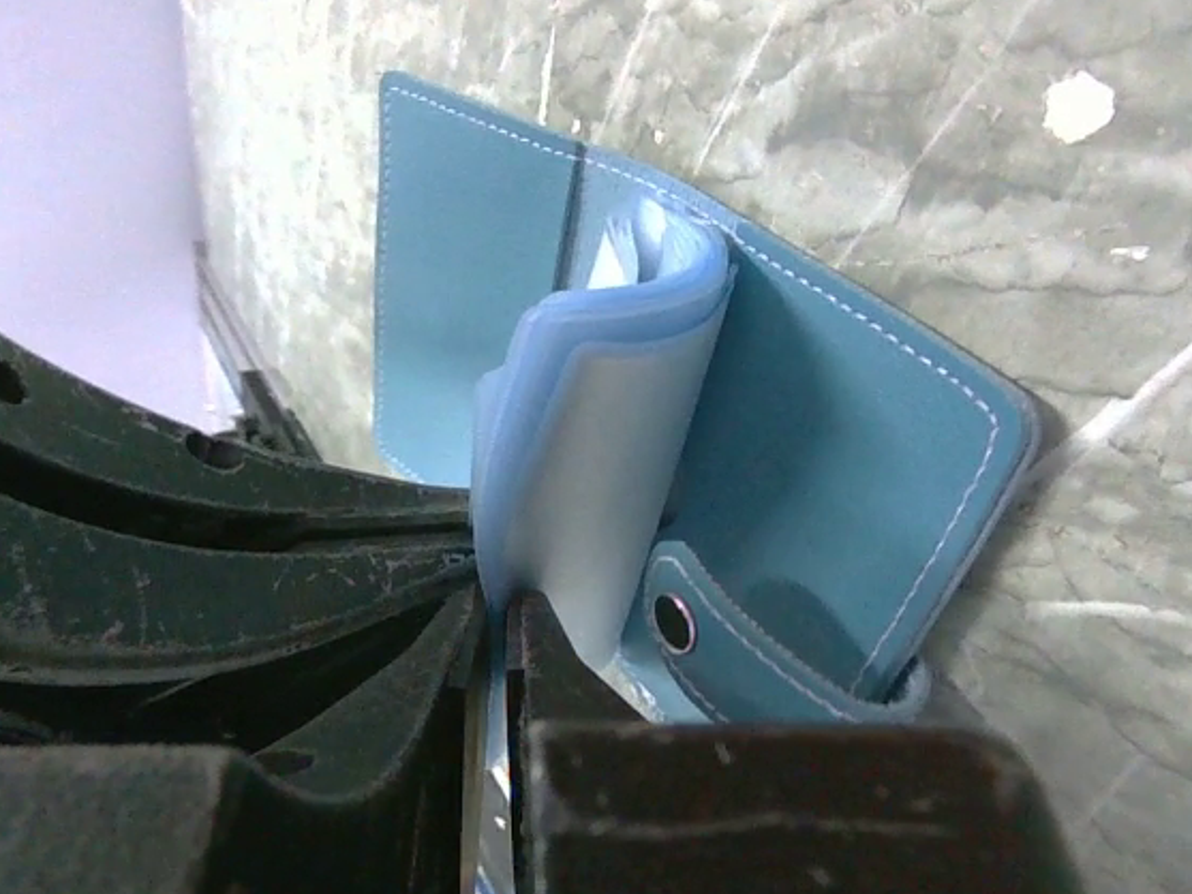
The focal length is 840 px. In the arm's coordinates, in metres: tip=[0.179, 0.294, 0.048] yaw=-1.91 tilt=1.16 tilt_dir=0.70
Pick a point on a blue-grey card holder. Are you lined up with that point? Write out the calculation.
Blue-grey card holder: pixel (835, 469)
Spot straight below the gripper: (627, 570)
Offset right in the picture ≈ 0.035 m
Offset up in the picture ≈ 0.030 m
Picture right, in the arm's axes = (cos(yaw), sin(yaw)) = (cos(-1.91), sin(-1.91)) = (-0.333, -0.943)
Picture up, in the arm's axes = (-sin(yaw), cos(yaw)) = (0.943, -0.333)
Move = offset right × picture right + offset up × picture up = 0.035 × (-0.333, -0.943) + 0.030 × (0.943, -0.333) = (0.017, -0.043) m
Goal = tip + move = (0.179, 0.294) + (0.017, -0.043) = (0.196, 0.251) m
Length of the move = √(0.017² + (-0.043)²) = 0.046 m
Lined up (within 0.02 m)? 0.046 ≥ 0.02, so no
